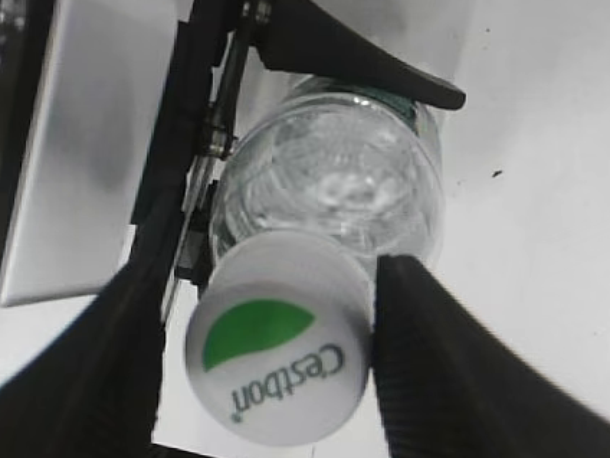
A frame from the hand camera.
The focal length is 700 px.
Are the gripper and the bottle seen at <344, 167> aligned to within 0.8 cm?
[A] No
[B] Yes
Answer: [A] No
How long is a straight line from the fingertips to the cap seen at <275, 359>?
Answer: 1.3 cm
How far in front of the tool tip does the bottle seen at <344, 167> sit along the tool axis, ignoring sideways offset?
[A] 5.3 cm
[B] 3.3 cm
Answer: [A] 5.3 cm
